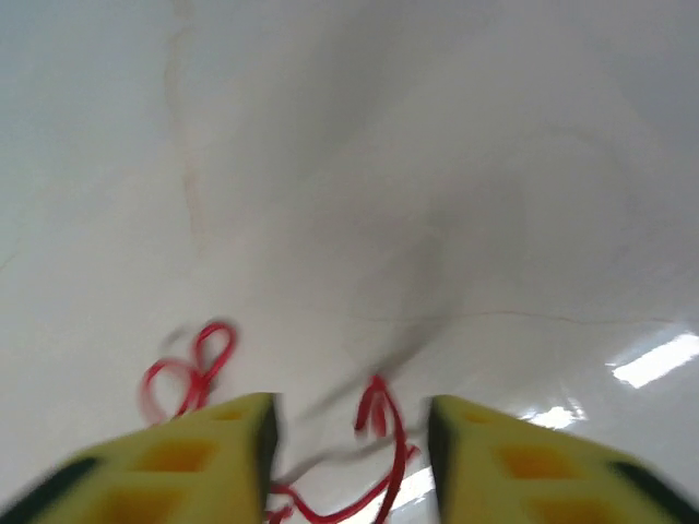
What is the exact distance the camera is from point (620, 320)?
0.115 metres

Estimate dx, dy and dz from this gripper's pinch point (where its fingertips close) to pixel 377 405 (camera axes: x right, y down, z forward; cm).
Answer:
(0.8, 1.2, 4.3)

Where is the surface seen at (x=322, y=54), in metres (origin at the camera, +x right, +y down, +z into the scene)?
(-0.007, -0.063, 0.129)

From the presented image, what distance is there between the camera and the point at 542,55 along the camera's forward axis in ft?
0.371

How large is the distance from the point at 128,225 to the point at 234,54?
7.1 centimetres

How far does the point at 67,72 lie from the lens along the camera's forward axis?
0.155 metres

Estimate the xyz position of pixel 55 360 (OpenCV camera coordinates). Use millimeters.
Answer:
(-119, 40, 173)

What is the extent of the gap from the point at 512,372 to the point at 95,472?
106 millimetres

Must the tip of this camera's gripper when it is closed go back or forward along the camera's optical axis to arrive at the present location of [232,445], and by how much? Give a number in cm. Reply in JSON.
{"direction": "back", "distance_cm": 2.5}

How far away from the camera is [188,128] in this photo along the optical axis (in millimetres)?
144

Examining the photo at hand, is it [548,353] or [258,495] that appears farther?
[548,353]

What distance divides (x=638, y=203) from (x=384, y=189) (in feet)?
0.221

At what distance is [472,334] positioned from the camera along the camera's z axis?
127mm

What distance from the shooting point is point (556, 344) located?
120 millimetres

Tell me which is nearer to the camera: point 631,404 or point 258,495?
point 258,495

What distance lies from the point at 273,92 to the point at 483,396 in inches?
4.47

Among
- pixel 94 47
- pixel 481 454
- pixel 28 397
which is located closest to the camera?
pixel 481 454

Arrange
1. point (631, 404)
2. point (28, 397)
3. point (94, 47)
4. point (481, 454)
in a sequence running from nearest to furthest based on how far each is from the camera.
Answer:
point (481, 454) < point (631, 404) < point (94, 47) < point (28, 397)

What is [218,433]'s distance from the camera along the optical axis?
0.072 meters

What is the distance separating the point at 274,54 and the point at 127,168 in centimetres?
6.7

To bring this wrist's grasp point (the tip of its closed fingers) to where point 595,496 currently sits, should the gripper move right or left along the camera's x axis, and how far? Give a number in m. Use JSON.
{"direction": "right", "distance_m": 0.032}

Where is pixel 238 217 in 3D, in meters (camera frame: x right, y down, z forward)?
(-0.036, -0.015, 0.143)

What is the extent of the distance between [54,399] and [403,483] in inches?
5.71

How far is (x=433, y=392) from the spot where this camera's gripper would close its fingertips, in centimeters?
4.6

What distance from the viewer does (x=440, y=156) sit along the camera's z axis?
12.3 cm

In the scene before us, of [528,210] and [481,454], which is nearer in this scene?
[481,454]

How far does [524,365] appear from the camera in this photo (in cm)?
12.3
